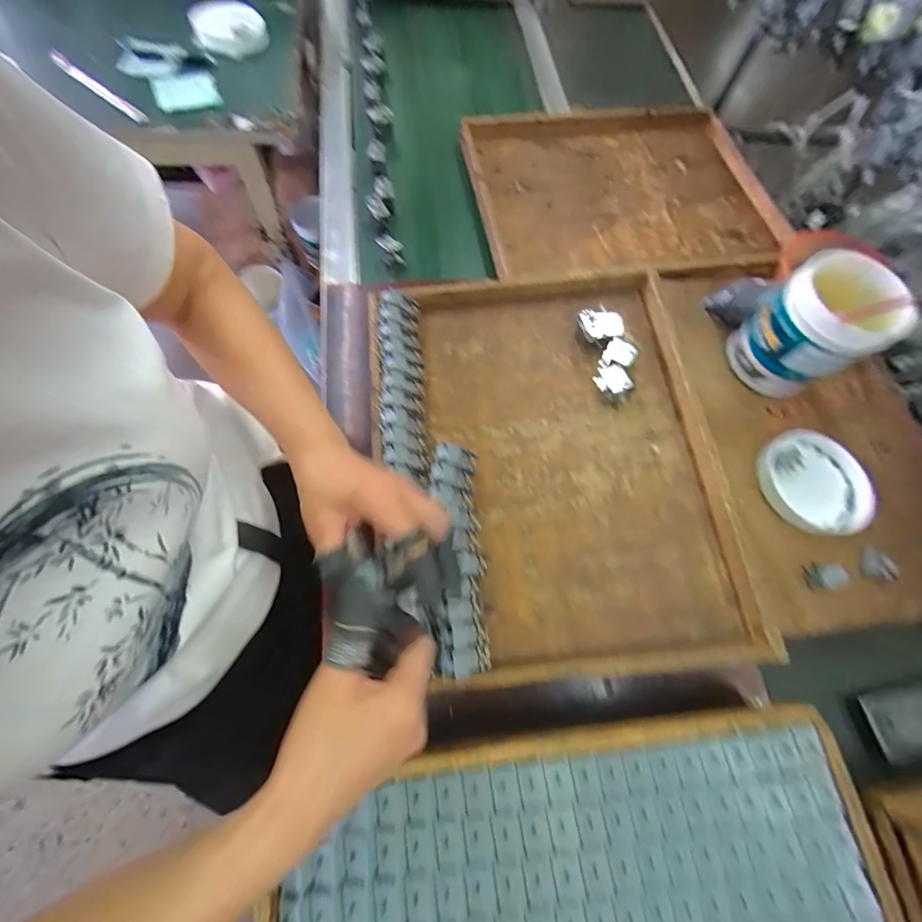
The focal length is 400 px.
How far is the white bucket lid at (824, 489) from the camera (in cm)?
48.6
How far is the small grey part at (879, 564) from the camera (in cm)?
45.6
